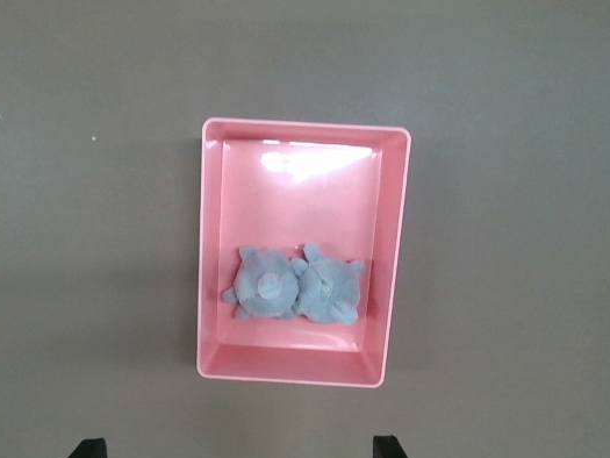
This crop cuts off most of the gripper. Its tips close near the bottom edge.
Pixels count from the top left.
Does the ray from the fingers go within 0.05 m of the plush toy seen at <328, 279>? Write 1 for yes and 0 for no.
0
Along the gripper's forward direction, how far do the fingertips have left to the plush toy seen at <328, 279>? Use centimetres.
42 cm in the pointing direction.
